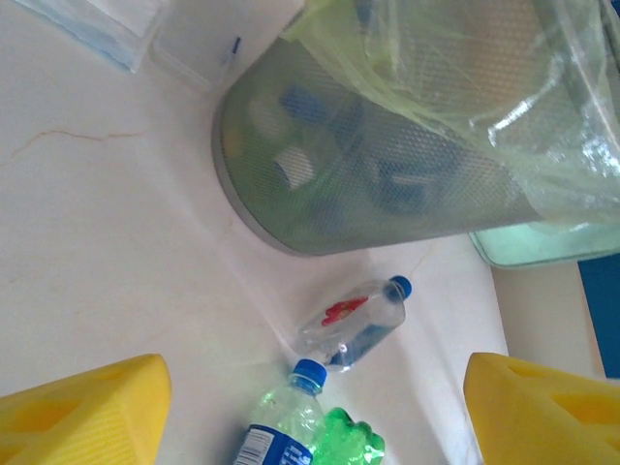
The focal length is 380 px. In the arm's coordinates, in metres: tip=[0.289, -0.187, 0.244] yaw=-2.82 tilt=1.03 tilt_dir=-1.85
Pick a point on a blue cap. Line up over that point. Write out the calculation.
Blue cap: pixel (401, 286)
Going straight down, the gripper lands at: (85, 369)
Gap right in the image ≈ 0.312 m
Gap up in the image ≈ 0.089 m
Image right, in the arm's axes = (cos(yaw), sin(yaw)) = (cos(-2.82), sin(-2.82)) = (-0.949, -0.316)
Image up, in the arm's axes = (-sin(yaw), cos(yaw)) = (0.316, -0.949)
Move = gap right × image right + gap up × image up = 0.312 × (-0.949, -0.316) + 0.089 × (0.316, -0.949) = (-0.268, -0.183) m
New position = tip + move = (0.289, -0.187) + (-0.268, -0.183) = (0.021, -0.370) m
Length of the move = √((-0.268)² + (-0.183)²) = 0.325 m
Lined up already (within 0.02 m)? 0.325 ≥ 0.02, so no
